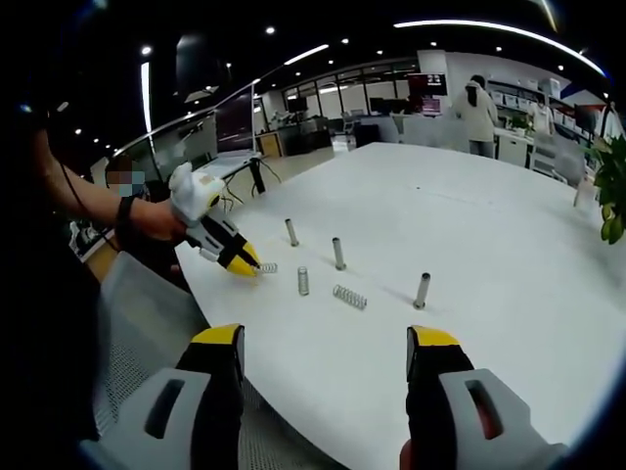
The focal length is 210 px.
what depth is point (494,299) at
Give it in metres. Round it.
The camera is 0.21 m from point (494,299).
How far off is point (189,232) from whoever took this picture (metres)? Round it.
Estimated at 0.26 m.
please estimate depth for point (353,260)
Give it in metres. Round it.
It's roughly 0.35 m from the lens.
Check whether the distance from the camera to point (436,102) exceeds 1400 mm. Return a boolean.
true
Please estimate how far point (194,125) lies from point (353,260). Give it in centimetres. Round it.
Close to 670 cm.
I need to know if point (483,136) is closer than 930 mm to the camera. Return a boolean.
false
